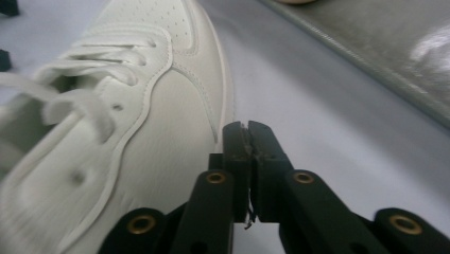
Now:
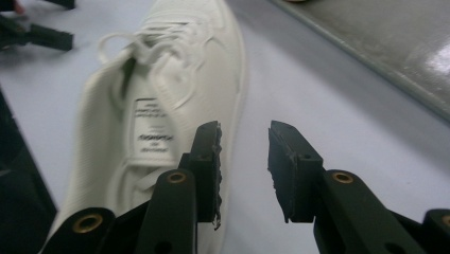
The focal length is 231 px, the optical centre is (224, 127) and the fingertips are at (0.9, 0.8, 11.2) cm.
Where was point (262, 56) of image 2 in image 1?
[252, 77]
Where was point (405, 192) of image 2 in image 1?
out of view
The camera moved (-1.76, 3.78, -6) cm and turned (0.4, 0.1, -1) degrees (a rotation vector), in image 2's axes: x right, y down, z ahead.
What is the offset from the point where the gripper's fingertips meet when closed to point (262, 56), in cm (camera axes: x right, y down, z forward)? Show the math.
Same point in image 1: (252, 77)
Lens distortion: small
Without the rotation = (252, 77) rotated by (-0.4, -0.1, 1) degrees = (252, 79)
Parallax in y = 79 - 56 = 23 px
Pixels from centre = 79 - 127 = -48 px
Depth = (focal length * move down - pixels from centre * move ahead) / parallax = (231 * 3.78 - (-48) * (-6)) / 23 = (873.18 - 288) / 23 = 585.18 / 23 = 25.4 cm
Right of the camera = (x - centre x) * depth / focal length = (262 - 224) * 25.4 / 231 = 4.2 cm
Down from the camera = (y - centre y) * depth / focal length = (56 - 127) * 25.4 / 231 = -7.8 cm
Offset = (right, down, depth) - fingertips = (4.2, -7.8, 25.4) - (0.9, 0.8, 11.2) = (3.3, -8.6, 14.2) cm
Between the fingers? no
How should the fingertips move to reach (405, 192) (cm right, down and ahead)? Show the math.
Same point in image 1: out of view, so can't triangulate
Depth by eye: about 17.9 cm
Right of the camera: about 14.3 cm
Down from the camera: about 5.1 cm
Offset = (right, down, depth) - fingertips = (14.3, 5.1, 17.9) - (0.9, 0.8, 11.2) = (13.4, 4.3, 6.7) cm
Between the fingers? no
